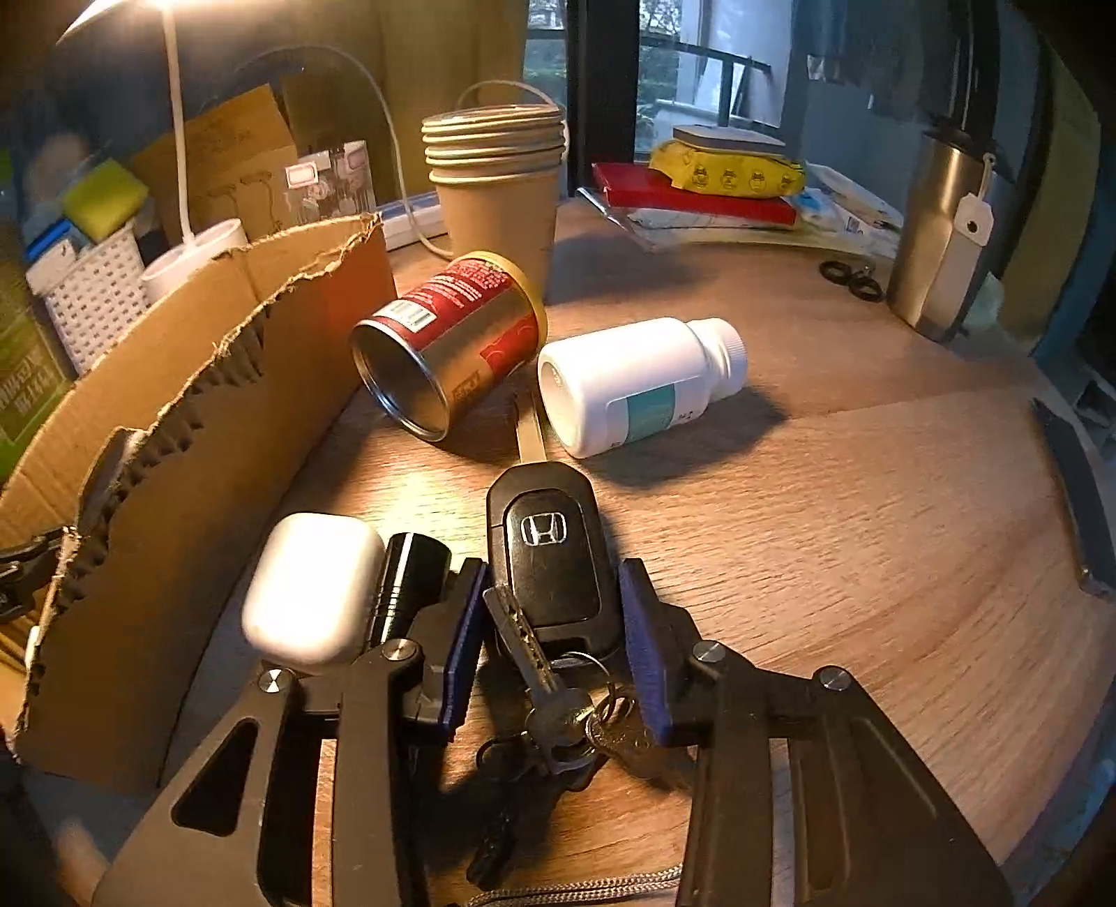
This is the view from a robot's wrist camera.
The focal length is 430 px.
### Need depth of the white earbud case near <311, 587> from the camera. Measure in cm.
10.5 centimetres.

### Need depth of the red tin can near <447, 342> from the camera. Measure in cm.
13.8 centimetres.

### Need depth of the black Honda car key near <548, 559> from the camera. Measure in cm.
11.6 centimetres.

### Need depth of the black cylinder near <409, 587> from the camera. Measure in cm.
10.9 centimetres.

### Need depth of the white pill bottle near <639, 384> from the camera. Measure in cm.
13.6 centimetres.

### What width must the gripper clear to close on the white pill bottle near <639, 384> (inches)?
1.6 inches.

